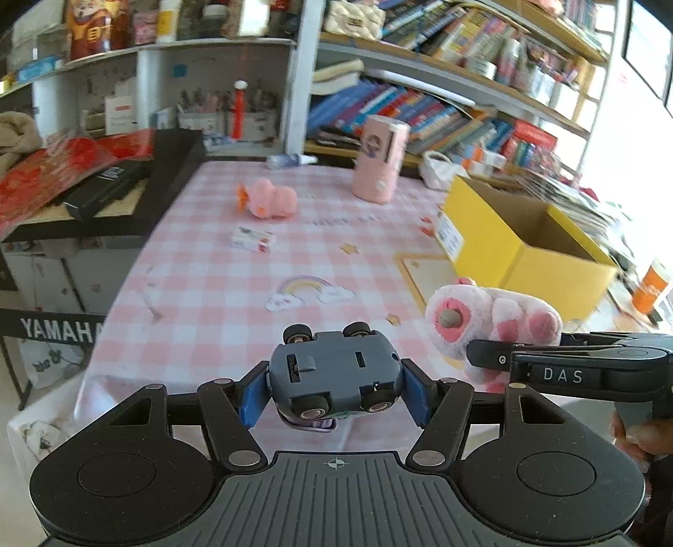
**How far does the camera sit from the grey toy car at (335,375), in meters? A rough figure will do.**
Approx. 0.12 m

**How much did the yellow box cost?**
The photo doesn't show what it cost.

**How long would a straight line from the grey toy car at (335,375) to pixel (247,256) be, in meters? A rough figure will do.**
Approx. 0.31 m

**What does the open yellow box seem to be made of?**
Cardboard, it seems.

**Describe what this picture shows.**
A black gripper holds a grey toy car in front of a table with a pink checked cover, while another gripper at the right holds a pink and white plush toy, with shelves of books and clutter behind.

